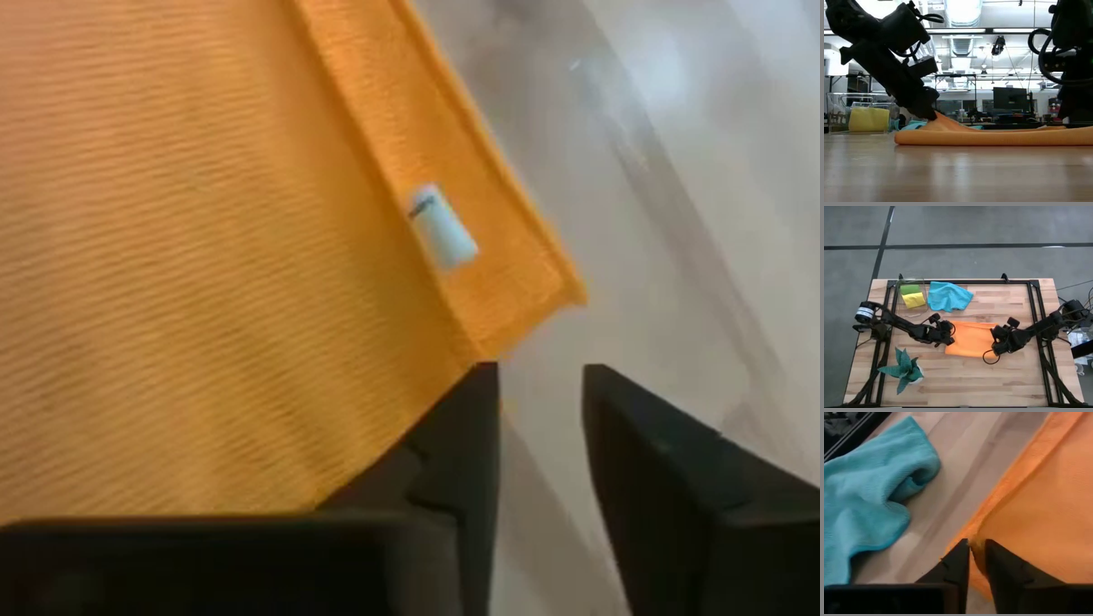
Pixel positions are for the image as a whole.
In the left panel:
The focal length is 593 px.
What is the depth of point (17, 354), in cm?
10.3
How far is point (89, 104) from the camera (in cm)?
11.5
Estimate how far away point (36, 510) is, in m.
0.100
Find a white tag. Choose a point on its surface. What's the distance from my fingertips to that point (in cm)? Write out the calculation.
Where the fingertips would meet: pixel (558, 387), depth ≈ 10.9 cm
White tag: pixel (444, 231), depth ≈ 13.5 cm
Ahead = object depth - fingertip depth = 13.5 - 10.9 = 2.6 cm
Right of the fingertips ≈ -2.3 cm
Down from the fingertips ≈ -3.1 cm
Distance = √(ahead² + right² + down²) = √(2.6² + (-2.3)² + (-3.1)²) = 4.7 cm
